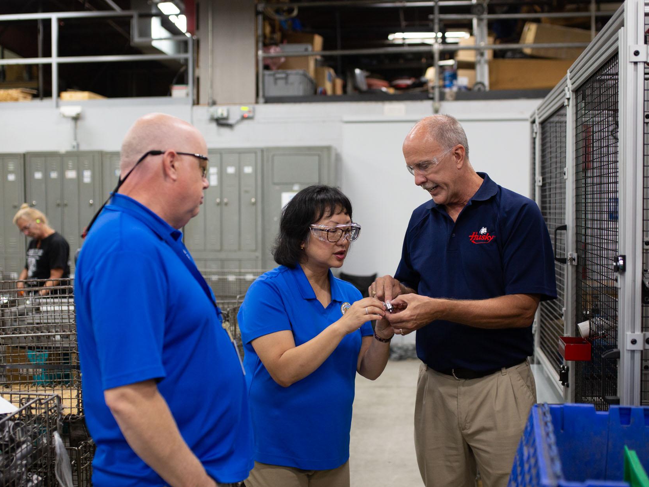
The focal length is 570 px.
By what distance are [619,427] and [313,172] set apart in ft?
18.0

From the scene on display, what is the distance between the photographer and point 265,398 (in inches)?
70.3

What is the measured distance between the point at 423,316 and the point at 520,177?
5362 mm

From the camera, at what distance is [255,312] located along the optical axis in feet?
5.69

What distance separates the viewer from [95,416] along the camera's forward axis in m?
1.29

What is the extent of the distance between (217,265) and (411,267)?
16.1 ft

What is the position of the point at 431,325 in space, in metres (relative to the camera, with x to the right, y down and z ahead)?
(0.37, 0.29, 1.99)

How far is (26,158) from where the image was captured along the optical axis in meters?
7.01

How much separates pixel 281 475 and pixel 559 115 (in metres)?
2.28

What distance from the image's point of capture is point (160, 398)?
1.17m

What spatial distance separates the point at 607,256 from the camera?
6.50ft

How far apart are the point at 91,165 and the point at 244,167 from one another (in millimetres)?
1863

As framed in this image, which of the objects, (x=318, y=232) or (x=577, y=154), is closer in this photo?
(x=318, y=232)

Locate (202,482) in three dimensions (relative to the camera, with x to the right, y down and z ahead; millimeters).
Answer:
(-261, 514, 1242)

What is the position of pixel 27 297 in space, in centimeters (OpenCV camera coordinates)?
(-130, 24, 255)

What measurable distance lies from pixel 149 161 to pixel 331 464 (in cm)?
107

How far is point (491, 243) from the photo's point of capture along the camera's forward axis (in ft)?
6.20

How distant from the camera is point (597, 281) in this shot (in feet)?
7.02

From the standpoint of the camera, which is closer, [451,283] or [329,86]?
[451,283]

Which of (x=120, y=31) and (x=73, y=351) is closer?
(x=73, y=351)

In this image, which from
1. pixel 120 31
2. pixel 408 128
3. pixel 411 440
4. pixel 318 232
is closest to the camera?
pixel 318 232

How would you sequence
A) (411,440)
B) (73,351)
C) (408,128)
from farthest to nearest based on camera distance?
(408,128) → (411,440) → (73,351)

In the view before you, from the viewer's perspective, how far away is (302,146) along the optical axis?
6701 millimetres
